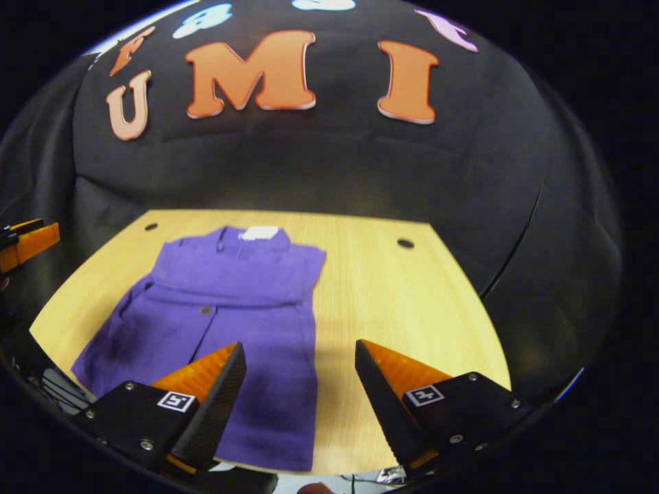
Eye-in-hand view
Need the closer of the surface at column 122, row 261 and the garment located at column 236, row 308 to the camera.
Looks like the garment located at column 236, row 308.
For the log: distance between the surface at column 272, row 237 and the garment located at column 236, row 308?
Estimated: 27.1 cm.
Straight-line distance, the surface at column 379, row 113 to the surface at column 122, row 261?
It comes to 84.1 cm.
how far away is the surface at column 375, row 404 from the camera in this shot
Estimated at 9.2 cm.
Tell me the distance from the viewpoint to the surface at column 107, row 246.
Close to 46.5 cm.
